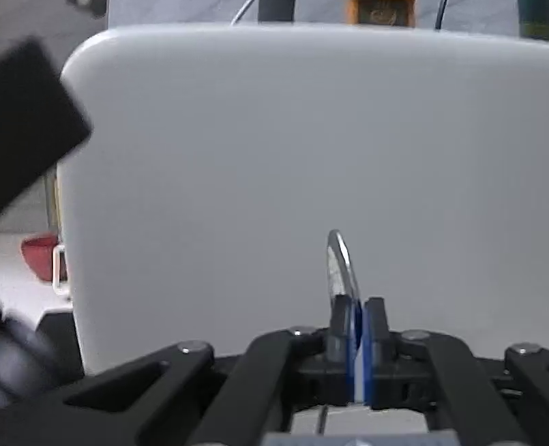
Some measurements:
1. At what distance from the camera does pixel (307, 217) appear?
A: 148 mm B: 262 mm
B: 262 mm
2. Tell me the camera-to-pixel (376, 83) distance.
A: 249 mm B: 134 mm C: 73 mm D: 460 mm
A: 249 mm
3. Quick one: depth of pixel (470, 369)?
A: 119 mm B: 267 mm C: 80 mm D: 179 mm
C: 80 mm
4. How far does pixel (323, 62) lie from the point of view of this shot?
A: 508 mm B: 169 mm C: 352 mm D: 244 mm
D: 244 mm
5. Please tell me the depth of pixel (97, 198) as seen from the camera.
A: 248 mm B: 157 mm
A: 248 mm
